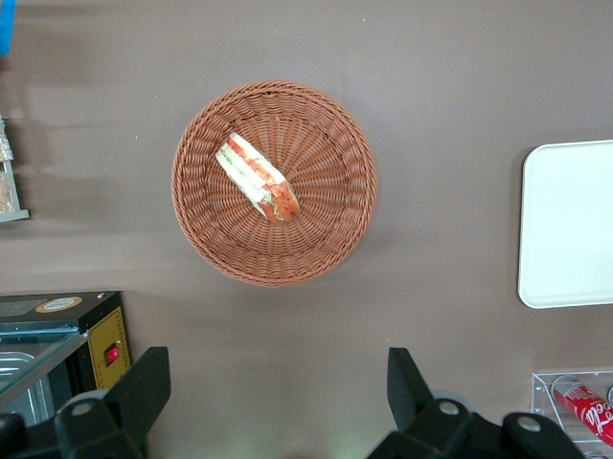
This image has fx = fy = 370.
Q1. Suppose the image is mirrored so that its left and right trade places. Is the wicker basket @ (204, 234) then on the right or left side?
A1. Right

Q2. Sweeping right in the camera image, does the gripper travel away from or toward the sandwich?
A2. Away from

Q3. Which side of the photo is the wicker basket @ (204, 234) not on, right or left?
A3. Right

